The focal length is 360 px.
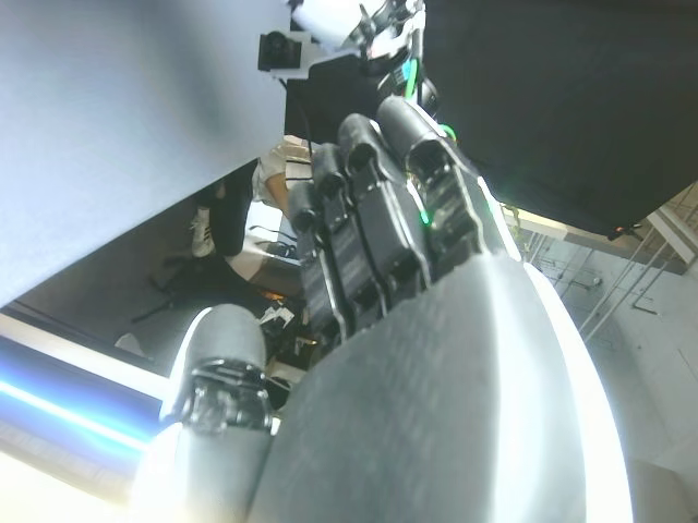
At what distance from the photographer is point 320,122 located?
2.959 feet

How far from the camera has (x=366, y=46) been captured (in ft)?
1.034

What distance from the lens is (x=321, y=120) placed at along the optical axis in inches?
35.31

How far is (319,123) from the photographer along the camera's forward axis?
2.964 ft
